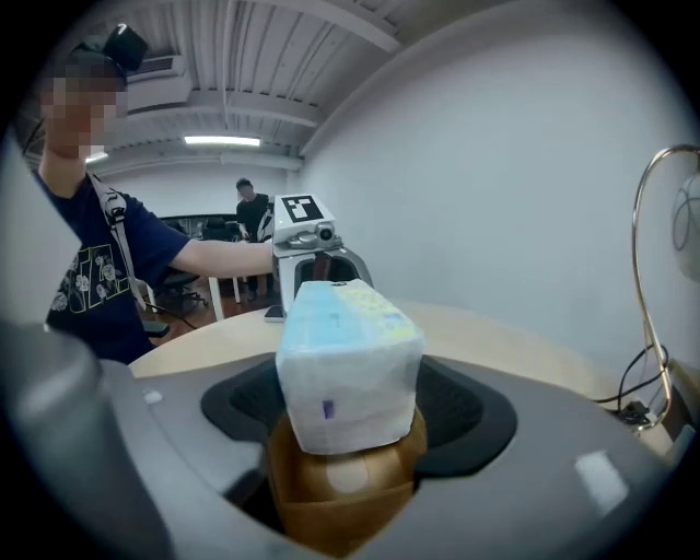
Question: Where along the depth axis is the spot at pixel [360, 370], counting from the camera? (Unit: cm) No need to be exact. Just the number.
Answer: 7

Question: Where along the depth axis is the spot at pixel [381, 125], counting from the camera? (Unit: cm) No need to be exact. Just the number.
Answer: 127

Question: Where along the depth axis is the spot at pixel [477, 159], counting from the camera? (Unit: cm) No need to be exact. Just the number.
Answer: 69

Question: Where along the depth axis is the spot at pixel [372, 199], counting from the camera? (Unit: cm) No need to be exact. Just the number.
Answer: 152

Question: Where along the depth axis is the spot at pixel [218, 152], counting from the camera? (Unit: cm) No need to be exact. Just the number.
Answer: 268

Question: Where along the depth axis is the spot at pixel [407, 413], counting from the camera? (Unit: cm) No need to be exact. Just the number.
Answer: 8

